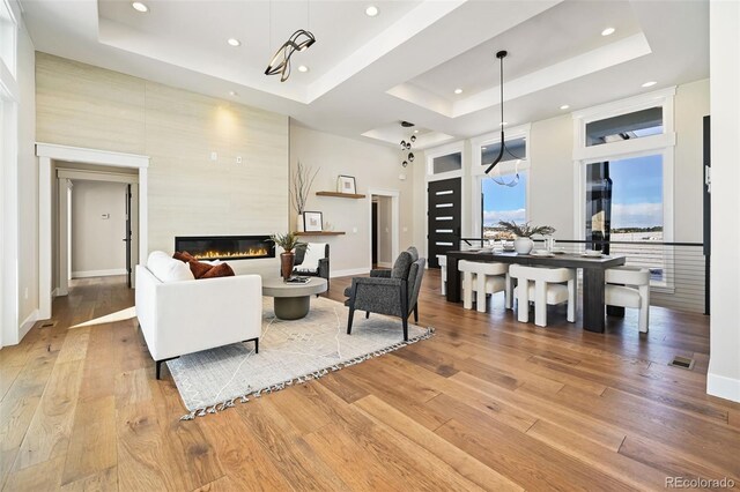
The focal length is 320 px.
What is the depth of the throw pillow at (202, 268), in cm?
277.7
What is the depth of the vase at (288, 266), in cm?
381.4
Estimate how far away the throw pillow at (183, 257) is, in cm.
316.6
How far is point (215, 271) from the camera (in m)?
2.756
